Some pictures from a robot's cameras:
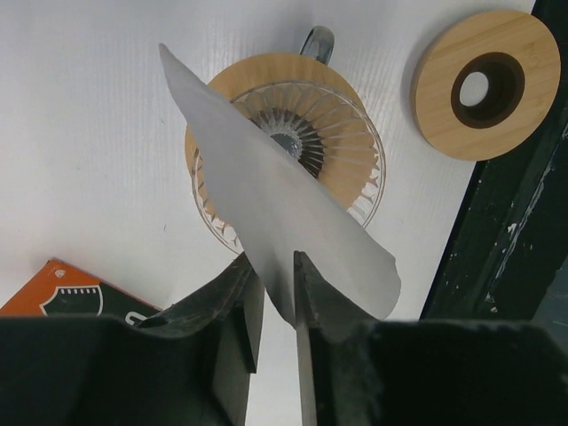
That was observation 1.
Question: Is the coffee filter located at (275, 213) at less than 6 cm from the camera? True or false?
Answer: False

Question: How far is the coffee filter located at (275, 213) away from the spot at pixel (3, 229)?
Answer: About 36.7 cm

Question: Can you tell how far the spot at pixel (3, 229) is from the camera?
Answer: About 35.2 cm

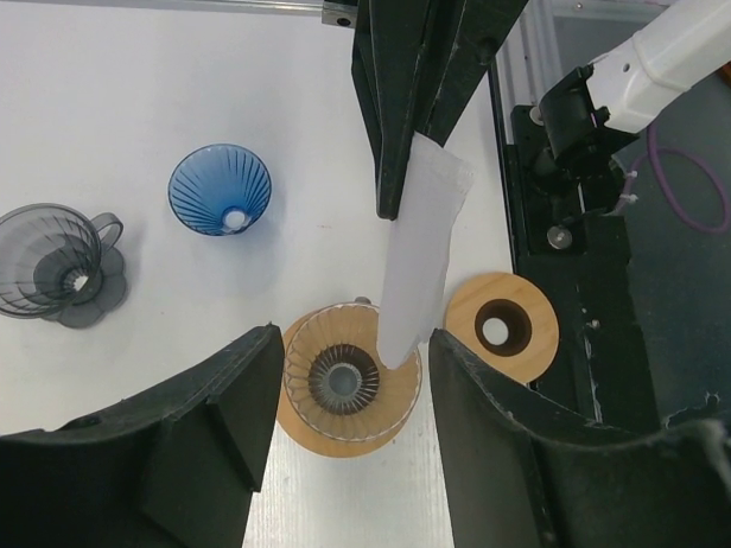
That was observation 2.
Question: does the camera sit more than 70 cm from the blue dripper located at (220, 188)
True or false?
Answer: False

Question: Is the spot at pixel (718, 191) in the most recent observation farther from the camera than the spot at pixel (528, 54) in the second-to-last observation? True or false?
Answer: True

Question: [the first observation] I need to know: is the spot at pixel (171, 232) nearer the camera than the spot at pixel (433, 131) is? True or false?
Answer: False

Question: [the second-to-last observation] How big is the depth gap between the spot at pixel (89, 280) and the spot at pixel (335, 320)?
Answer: About 29.6 cm

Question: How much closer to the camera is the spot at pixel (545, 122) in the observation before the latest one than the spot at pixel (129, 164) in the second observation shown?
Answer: 19.8 cm

